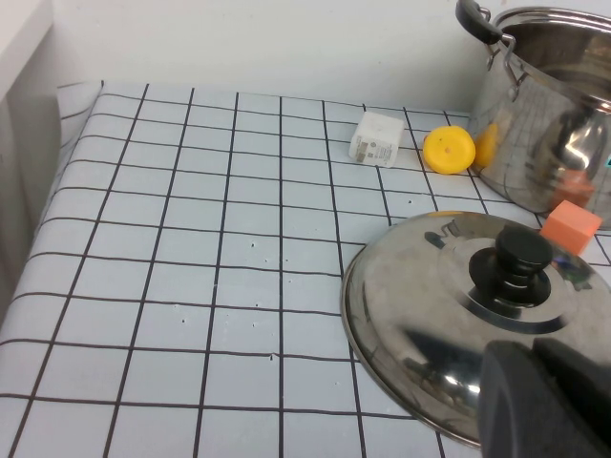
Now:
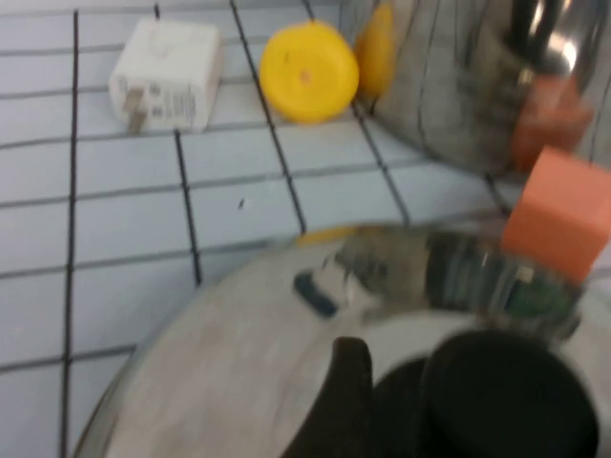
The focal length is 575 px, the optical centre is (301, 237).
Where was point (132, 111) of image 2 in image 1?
[358, 152]
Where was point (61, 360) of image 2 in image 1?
[336, 242]
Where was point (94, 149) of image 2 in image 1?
[339, 166]
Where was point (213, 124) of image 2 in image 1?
[395, 166]
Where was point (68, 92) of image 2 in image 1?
[323, 139]
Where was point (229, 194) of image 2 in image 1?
[403, 196]
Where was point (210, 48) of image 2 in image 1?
[401, 129]
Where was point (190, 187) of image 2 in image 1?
[384, 190]
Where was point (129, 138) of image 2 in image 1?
[354, 165]
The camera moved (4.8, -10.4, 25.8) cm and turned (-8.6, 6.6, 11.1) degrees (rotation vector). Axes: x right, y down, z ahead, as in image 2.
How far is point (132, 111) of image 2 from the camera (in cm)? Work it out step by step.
Match in image 1: (358, 152)
Lens distortion: small
Corrected for the turn = (358, 152) rotated by (8.6, -6.6, -11.1) degrees = (266, 59)
Parallax in x = 266 - 132 = 134 px
Pixels from centre = 266 - 301 = -35 px
Depth = (focal length × move right - pixels from centre × move ahead) / parallax = (575 × 4.8 - (-35) × 25.8) / 134 = (2760 - (-903)) / 134 = 3663 / 134 = 27.3 cm
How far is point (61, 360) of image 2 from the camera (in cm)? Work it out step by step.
Match in image 1: (336, 242)
Lens distortion: small
Corrected for the turn = (336, 242) rotated by (8.6, -6.6, -11.1) degrees = (262, 155)
Parallax in y = 155 - 360 = -205 px
Pixels from centre = 155 - 237 = -82 px
Depth = (focal length × move down - pixels from centre × move ahead) / parallax = (575 × (-10.4) - (-82) × 25.8) / (-205) = (-5980 - (-2115.6)) / (-205) = -3864.4 / (-205) = 18.9 cm
